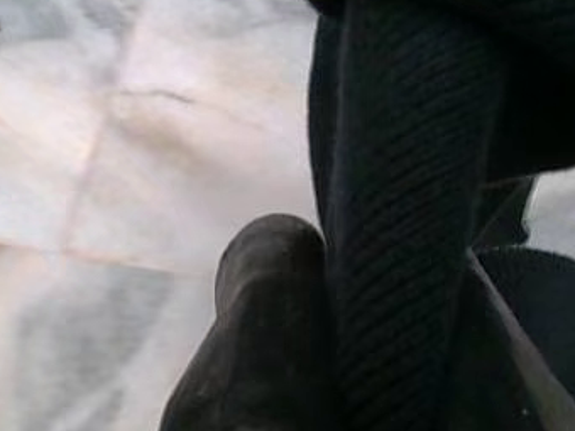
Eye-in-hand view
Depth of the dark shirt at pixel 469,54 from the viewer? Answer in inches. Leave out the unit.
2.3

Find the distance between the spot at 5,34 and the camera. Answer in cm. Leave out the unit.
85.5

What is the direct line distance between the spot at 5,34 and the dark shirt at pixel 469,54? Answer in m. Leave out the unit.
0.899

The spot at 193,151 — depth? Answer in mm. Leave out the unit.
760

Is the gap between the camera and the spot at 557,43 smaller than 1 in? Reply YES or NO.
NO.

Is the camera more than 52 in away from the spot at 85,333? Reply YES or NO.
NO.

